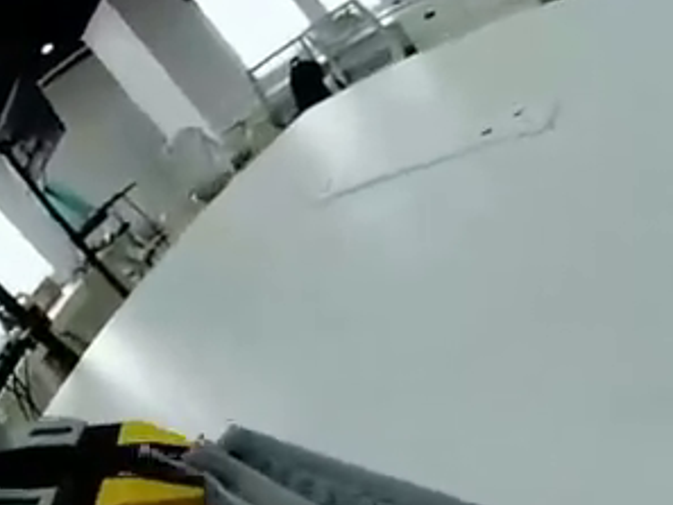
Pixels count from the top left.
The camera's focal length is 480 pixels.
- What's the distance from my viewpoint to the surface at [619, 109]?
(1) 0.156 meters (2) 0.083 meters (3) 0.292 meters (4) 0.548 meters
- 3
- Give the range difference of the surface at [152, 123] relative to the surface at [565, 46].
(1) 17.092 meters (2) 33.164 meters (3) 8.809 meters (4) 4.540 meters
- 4
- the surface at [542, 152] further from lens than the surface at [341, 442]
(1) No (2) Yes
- 2
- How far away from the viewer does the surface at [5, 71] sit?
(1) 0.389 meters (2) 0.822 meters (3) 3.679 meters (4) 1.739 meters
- 3
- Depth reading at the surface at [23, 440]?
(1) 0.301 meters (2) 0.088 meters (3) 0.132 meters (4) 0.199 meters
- 4
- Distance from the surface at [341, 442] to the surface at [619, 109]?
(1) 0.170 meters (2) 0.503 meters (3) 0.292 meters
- 3
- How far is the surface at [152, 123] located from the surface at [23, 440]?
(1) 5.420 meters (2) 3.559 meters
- 1
